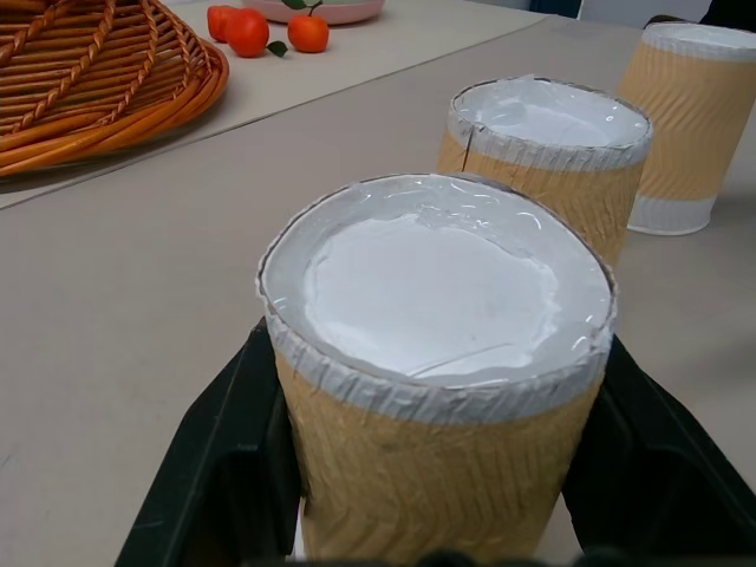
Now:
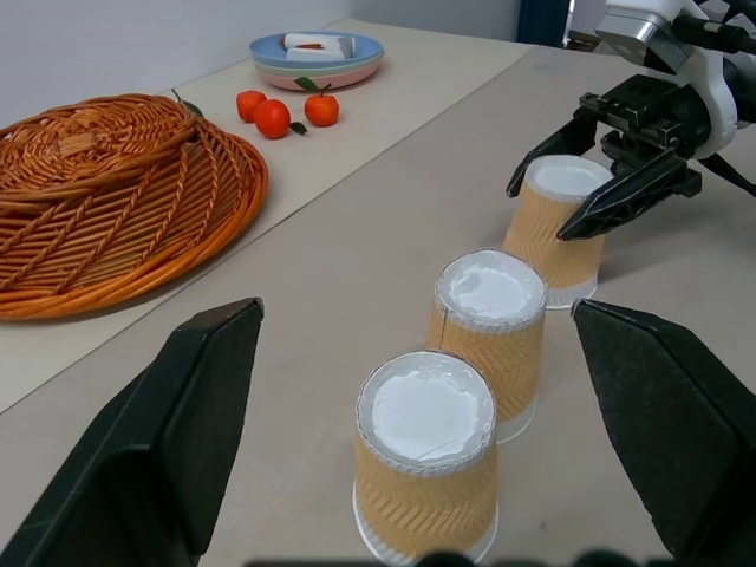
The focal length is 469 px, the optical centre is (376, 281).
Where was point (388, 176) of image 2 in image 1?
[380, 98]
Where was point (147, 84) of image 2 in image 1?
out of view
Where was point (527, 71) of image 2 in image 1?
[545, 33]
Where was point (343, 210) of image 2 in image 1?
[319, 122]
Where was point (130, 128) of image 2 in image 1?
out of view
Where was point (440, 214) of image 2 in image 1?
[443, 136]
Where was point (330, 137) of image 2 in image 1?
[314, 62]
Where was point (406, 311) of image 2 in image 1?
hidden
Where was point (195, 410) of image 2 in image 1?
on the gripper
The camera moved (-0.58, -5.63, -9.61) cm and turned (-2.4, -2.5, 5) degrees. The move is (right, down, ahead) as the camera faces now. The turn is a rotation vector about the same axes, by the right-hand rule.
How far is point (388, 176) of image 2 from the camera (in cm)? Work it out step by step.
In image 1: (380, 98)
Lens distortion: small
Without the rotation = (380, 98) rotated by (2.4, 2.5, -5) degrees = (384, 74)
Disparity in y = 74 - 176 = -102 px
Pixels from centre = 74 - 281 = -207 px
Depth = (focal length * move down - pixels from centre * move ahead) / disparity = (469 * (-5.63) - (-207) * (-9.61)) / (-102) = (-2640.47 - 1989.27) / (-102) = -4629.74 / (-102) = 45.4 cm
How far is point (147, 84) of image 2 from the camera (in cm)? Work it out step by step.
In image 1: out of view, so can't triangulate
Estimated depth ~ 63.9 cm
